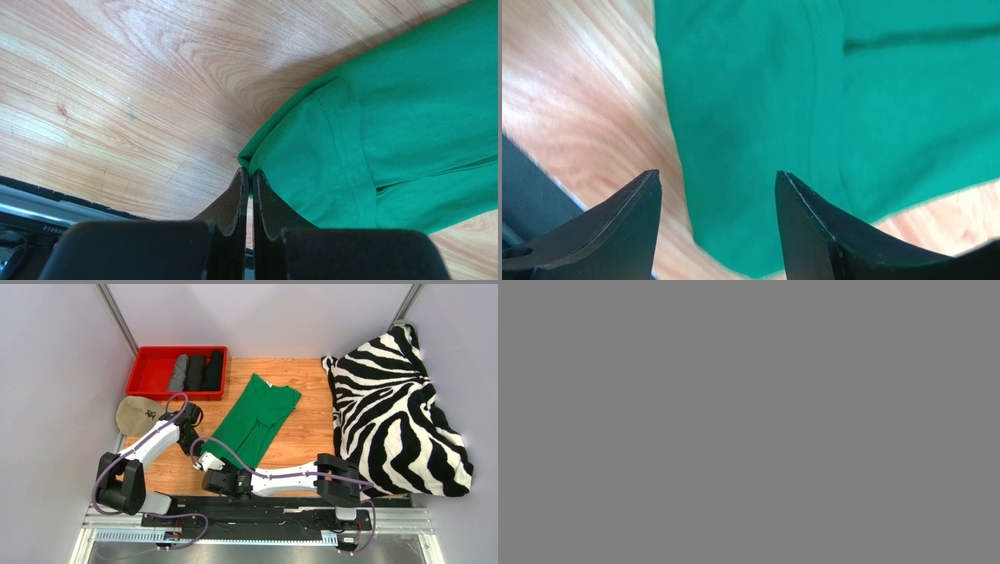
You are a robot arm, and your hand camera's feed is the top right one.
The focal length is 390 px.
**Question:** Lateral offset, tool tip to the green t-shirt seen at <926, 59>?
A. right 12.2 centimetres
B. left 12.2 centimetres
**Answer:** A. right 12.2 centimetres

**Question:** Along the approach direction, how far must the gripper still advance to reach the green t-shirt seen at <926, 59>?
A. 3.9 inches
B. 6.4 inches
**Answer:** A. 3.9 inches

